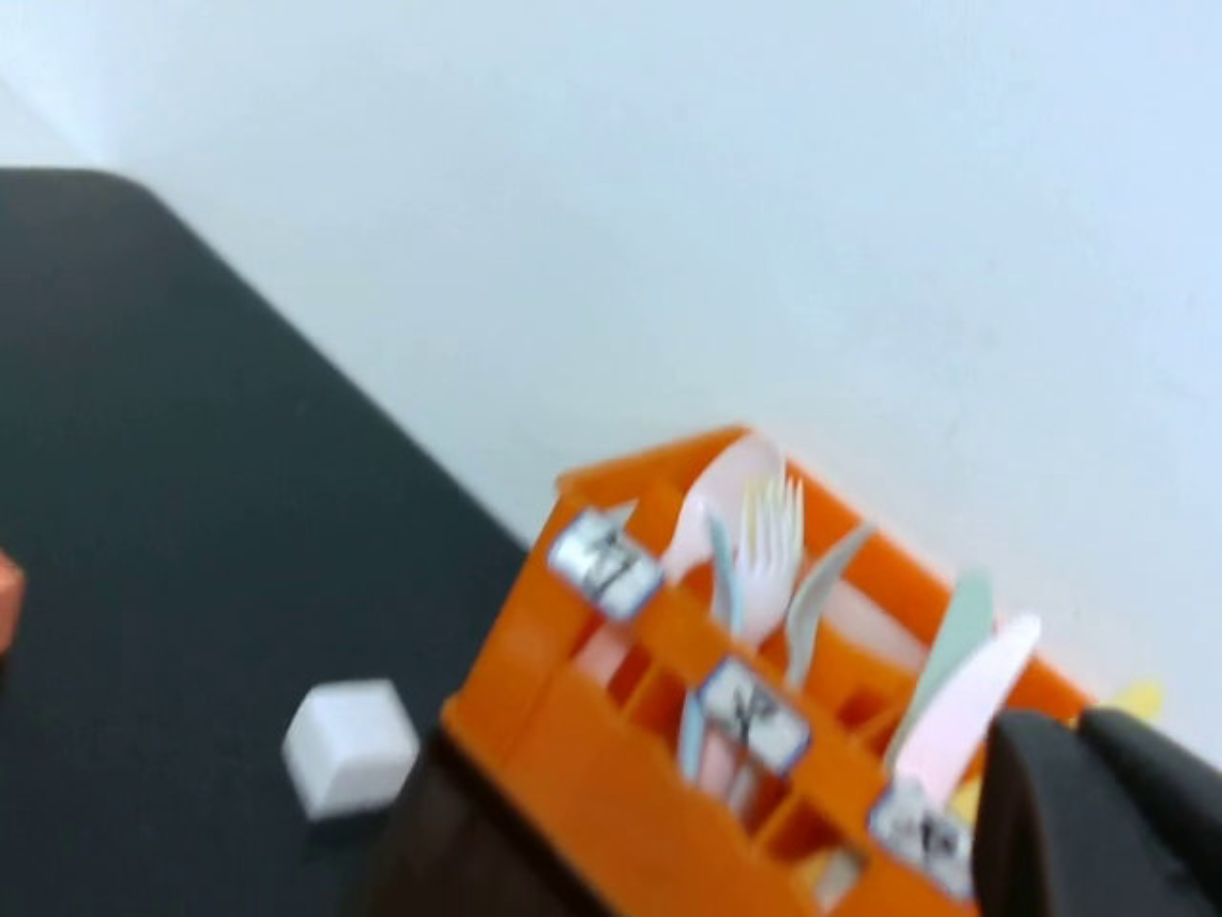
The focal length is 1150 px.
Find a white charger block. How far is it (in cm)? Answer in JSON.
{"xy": [350, 744], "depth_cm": 41.1}
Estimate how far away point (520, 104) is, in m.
0.554
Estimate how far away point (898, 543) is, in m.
0.489
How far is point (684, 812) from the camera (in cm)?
39.9
